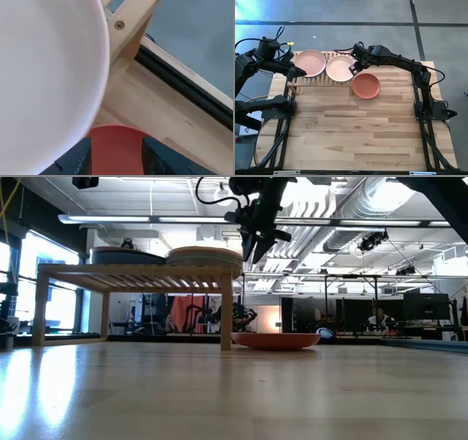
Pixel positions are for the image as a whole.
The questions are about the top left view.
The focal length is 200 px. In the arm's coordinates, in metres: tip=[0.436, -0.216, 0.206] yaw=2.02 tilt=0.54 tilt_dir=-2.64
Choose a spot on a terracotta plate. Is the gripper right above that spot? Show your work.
Terracotta plate: pixel (114, 161)
Going straight down, the gripper lands at: (109, 146)
Gap right in the picture ≈ 0.008 m
Gap up in the picture ≈ -0.022 m
Picture right, in the arm's axes = (cos(yaw), sin(yaw)) = (cos(2.02), sin(2.02)) = (-0.434, 0.901)
Picture up, in the arm's axes = (-sin(yaw), cos(yaw)) = (-0.901, -0.434)
Move = gap right × picture right + gap up × picture up = 0.008 × (-0.434, 0.901) + (-0.022) × (-0.901, -0.434) = (0.016, 0.017) m
Goal = tip + move = (0.436, -0.216) + (0.016, 0.017) = (0.452, -0.199) m
Distance to move = √(0.016² + 0.017²) = 0.023 m
Lined up (within 0.02 m)? 0.023 ≥ 0.02, so no
